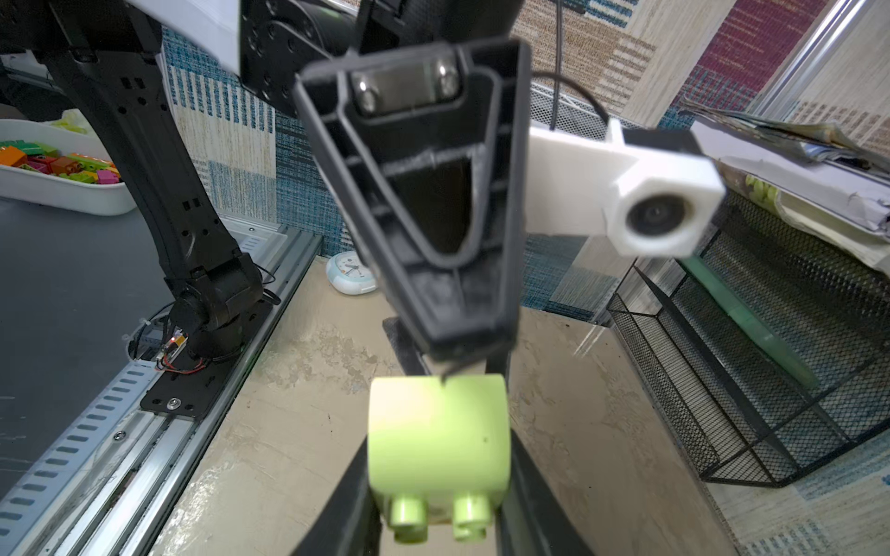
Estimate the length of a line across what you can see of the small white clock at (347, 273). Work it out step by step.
True span ~ 9.9 cm
Opposite edges: (333, 255), (363, 293)
Span in pixels = sqrt((363 - 333)**2 + (293 - 255)**2) = 48 px
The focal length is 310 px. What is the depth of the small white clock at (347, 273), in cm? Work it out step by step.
Distance from the camera = focal length * true span / span in pixels = 310 * 9.9 / 48 = 63.9 cm
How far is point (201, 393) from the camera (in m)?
0.388
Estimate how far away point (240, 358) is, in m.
0.439
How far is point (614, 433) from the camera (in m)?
0.534
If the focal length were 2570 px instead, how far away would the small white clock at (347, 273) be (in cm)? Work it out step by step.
Distance from the camera = focal length * true span / span in pixels = 2570 * 9.9 / 48 = 530.1 cm
